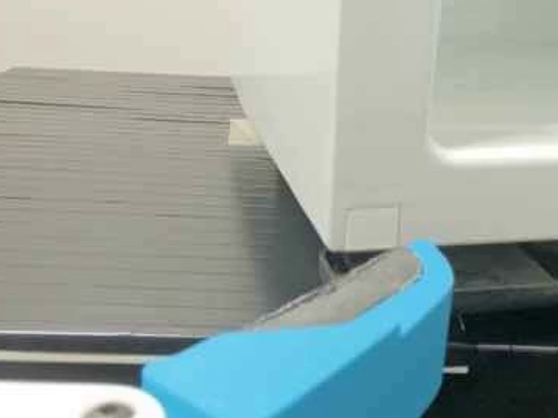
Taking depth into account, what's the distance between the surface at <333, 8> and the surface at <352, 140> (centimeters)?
4.3cm
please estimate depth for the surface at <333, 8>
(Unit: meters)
0.217m
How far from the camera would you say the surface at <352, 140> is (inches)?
9.0in
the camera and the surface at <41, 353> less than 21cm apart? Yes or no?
No
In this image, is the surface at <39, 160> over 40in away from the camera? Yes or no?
No
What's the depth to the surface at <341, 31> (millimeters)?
214mm
